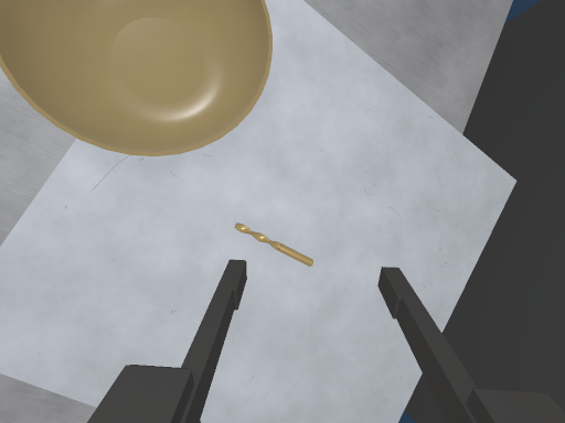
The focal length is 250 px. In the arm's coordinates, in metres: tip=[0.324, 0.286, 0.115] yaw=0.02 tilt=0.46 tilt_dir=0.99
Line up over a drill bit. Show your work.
Drill bit: pixel (276, 245)
Where the gripper would land: (266, 238)
Offset right in the picture ≈ 0.010 m
Offset up in the picture ≈ -0.007 m
Picture right, in the arm's axes = (cos(yaw), sin(yaw)) = (cos(0.02), sin(0.02)) = (1.000, 0.020)
Picture up, in the arm's axes = (-sin(yaw), cos(yaw)) = (-0.020, 1.000)
Move = offset right · picture right + offset up · picture up = 0.010 · (1.000, 0.020) + (-0.007) · (-0.020, 1.000) = (0.010, -0.007) m
Goal = tip + move = (0.324, 0.286) + (0.010, -0.007) = (0.334, 0.279) m
Distance to move = √(0.010² + (-0.007)²) = 0.012 m
Lined up before the move (within 0.02 m)? 0.012 < 0.02, so yes
